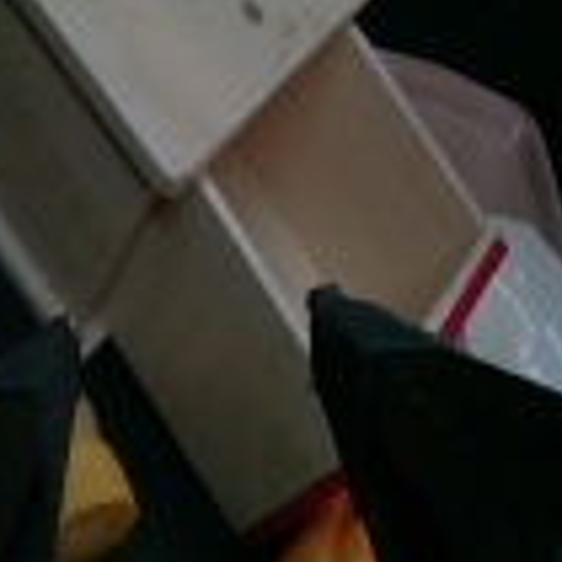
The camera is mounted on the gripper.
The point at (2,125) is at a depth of 30 cm.
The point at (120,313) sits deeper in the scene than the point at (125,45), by 6 cm.
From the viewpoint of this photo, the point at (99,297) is 32 cm away.
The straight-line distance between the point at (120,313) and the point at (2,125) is 7 cm.
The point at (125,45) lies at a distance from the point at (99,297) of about 8 cm.
